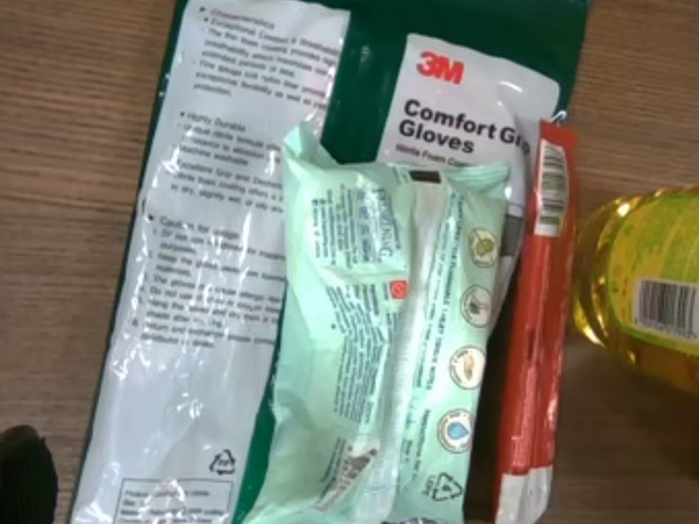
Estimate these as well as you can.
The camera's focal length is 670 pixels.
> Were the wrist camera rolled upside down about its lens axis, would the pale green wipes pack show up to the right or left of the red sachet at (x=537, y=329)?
Right.
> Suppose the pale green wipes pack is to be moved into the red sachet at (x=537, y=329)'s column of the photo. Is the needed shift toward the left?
No.
